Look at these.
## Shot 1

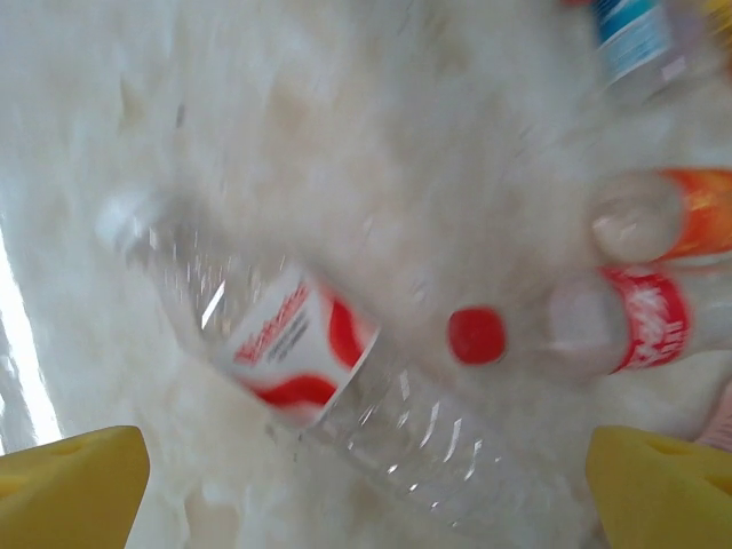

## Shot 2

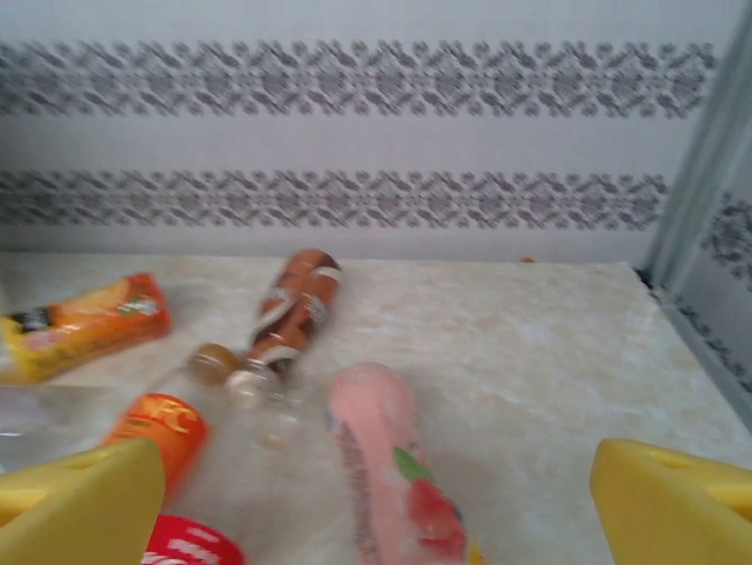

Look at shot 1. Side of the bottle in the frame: left.
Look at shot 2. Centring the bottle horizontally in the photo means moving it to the right.
